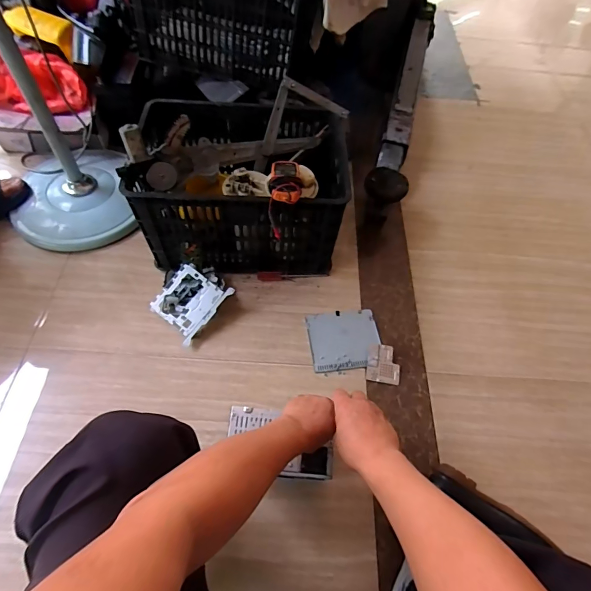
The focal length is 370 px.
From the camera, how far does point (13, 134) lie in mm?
1212

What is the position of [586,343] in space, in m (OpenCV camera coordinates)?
(0.762, 0.125, 0.973)

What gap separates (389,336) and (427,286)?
0.676 ft

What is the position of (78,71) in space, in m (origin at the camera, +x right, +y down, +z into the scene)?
(-0.676, -0.697, 1.157)

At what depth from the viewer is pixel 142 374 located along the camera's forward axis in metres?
0.877

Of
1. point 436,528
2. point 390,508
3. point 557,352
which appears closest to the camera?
point 436,528

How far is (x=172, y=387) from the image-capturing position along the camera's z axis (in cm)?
85.1

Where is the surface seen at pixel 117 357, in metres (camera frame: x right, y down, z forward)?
(-0.431, 0.150, 0.899)

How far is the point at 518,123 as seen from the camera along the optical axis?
1494mm

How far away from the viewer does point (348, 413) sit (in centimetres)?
49.1

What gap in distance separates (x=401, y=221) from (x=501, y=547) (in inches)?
38.74

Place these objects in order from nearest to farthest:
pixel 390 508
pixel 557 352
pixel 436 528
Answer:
1. pixel 436 528
2. pixel 390 508
3. pixel 557 352

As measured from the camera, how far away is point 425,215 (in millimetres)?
1214

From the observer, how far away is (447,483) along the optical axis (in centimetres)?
75.3

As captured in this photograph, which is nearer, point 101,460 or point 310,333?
point 101,460

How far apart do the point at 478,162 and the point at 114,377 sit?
1.353 metres

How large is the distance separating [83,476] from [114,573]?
0.131 m

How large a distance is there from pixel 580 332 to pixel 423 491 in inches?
34.88

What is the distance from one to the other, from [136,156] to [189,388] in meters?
0.514

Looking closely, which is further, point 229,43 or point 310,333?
point 229,43

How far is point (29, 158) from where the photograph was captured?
1231mm

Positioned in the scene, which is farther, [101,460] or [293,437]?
[293,437]

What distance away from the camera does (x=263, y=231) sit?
2.945 feet
